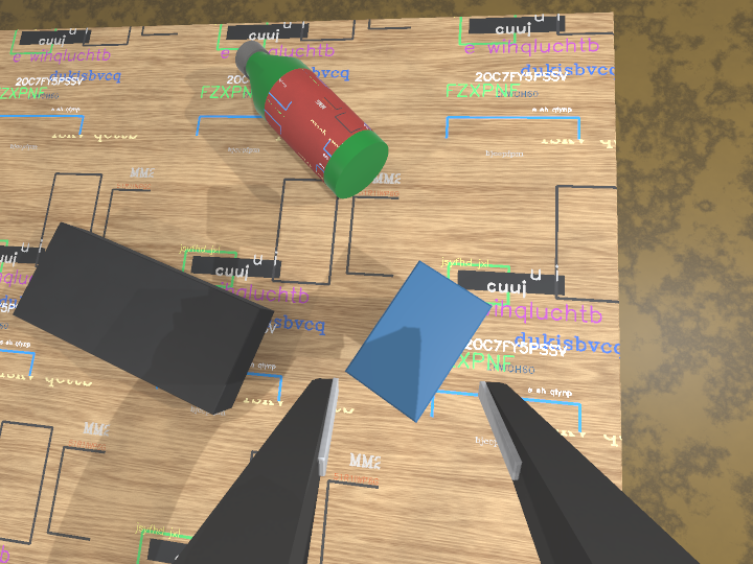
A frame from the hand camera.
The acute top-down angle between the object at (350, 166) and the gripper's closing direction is 47 degrees.
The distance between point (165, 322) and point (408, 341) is 241 millimetres.
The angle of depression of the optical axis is 79 degrees.
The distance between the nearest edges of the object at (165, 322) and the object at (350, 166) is 113 millimetres.
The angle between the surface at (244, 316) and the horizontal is 0 degrees.
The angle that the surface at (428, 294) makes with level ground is 0 degrees.
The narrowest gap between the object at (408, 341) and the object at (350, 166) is 108 millimetres.
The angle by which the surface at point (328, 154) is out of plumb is 61 degrees.
